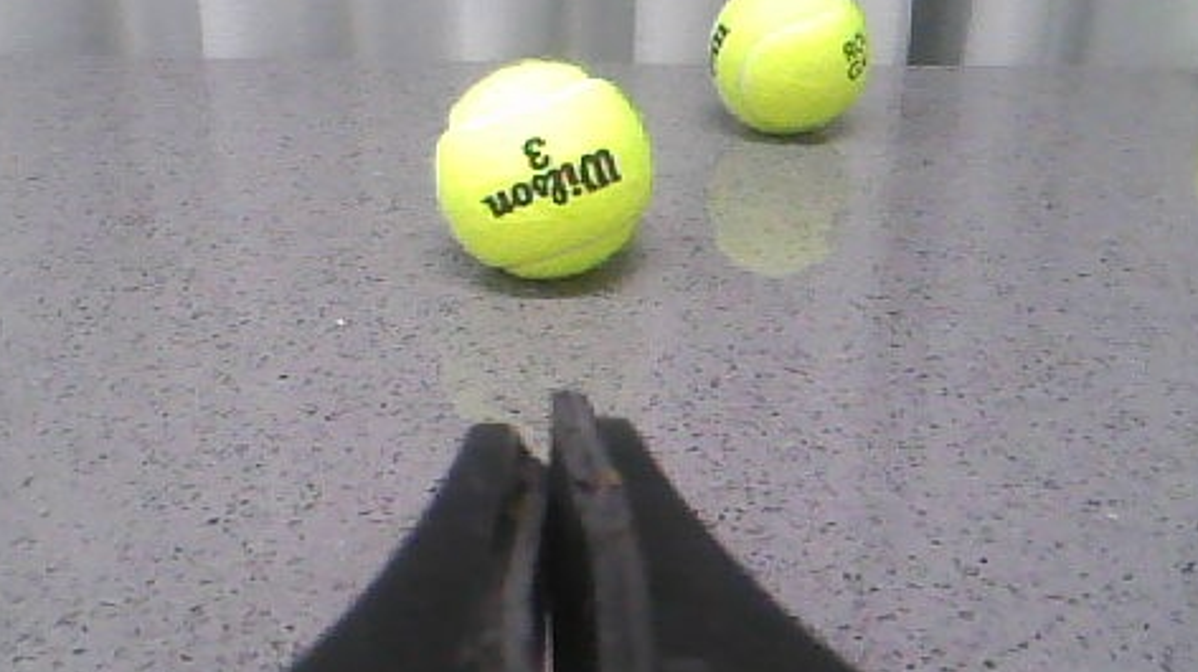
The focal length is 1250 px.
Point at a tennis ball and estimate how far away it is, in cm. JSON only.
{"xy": [544, 161], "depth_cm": 35.1}
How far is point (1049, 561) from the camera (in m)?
0.26
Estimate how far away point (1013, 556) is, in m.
0.26
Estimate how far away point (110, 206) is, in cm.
44.3
